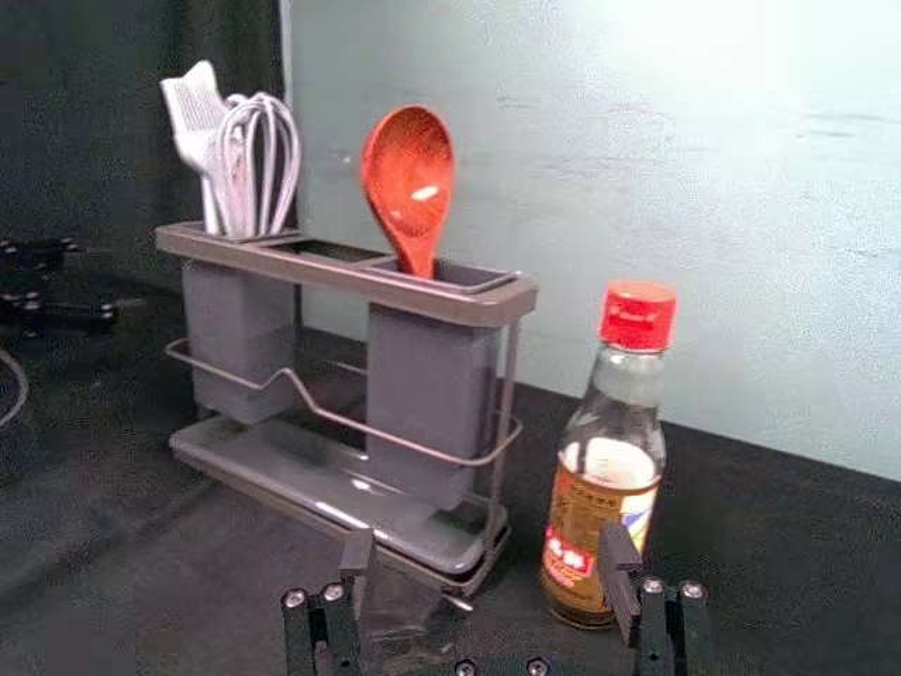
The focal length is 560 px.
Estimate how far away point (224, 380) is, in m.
0.35
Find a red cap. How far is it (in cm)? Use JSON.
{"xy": [639, 309], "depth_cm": 22.5}
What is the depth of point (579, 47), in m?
0.72
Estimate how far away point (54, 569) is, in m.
0.29
